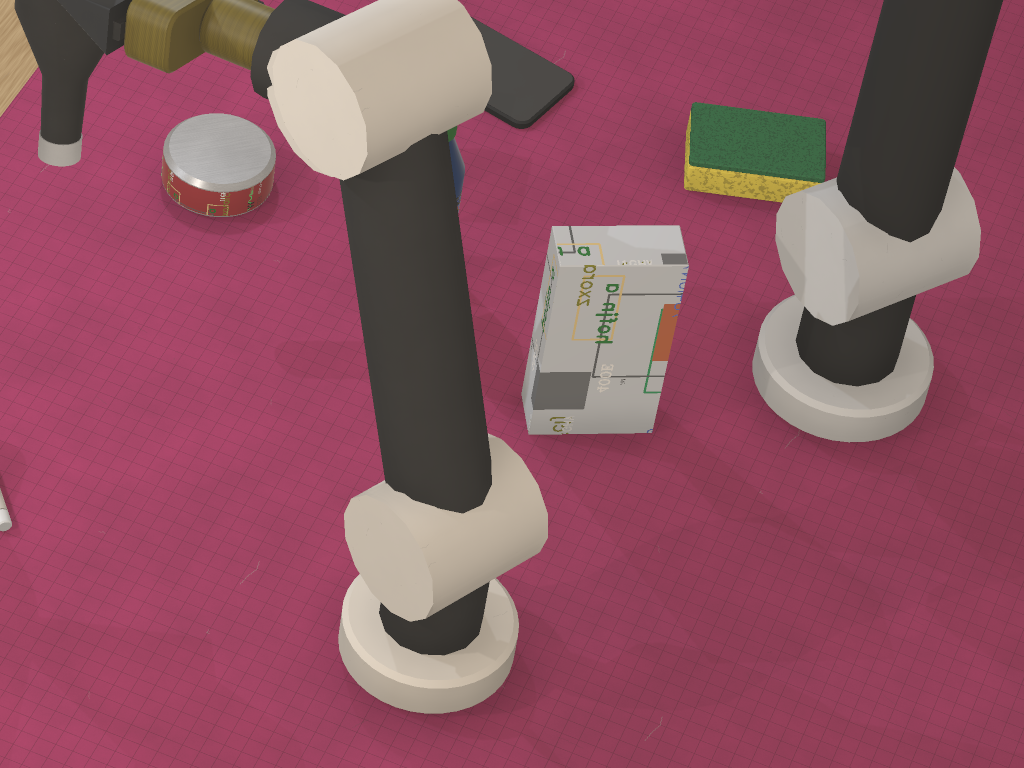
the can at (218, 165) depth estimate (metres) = 2.88
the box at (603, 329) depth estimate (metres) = 2.70
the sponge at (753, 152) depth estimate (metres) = 2.97
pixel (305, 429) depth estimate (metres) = 2.76
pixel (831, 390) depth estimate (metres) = 2.80
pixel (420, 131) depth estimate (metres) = 2.35
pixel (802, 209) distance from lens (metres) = 2.72
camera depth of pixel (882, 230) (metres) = 2.69
